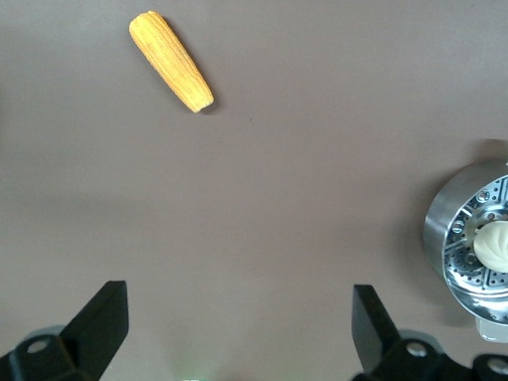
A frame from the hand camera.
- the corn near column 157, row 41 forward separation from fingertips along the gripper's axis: 39 centimeters.
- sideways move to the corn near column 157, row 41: Left 14 centimeters.
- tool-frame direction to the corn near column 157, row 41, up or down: Up.
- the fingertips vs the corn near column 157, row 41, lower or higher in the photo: Lower.
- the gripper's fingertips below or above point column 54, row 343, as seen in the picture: Above.
